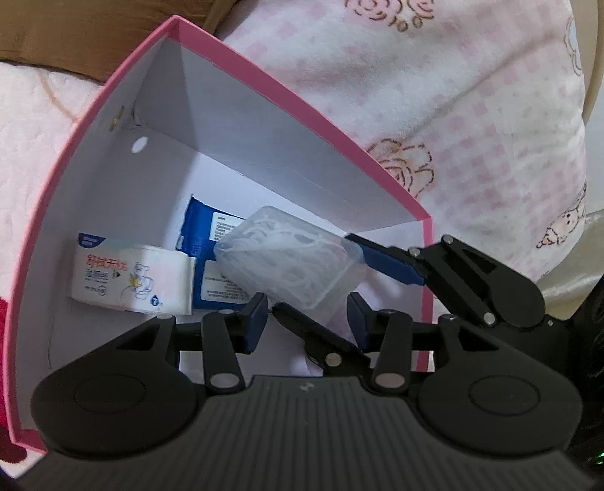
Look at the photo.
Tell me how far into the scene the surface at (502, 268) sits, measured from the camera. Roughly 14.2 centimetres
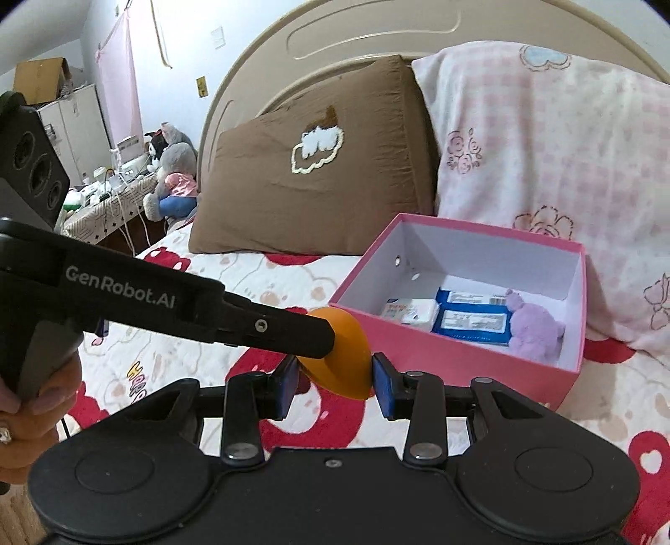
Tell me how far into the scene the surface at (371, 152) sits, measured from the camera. Roughly 48.1 centimetres
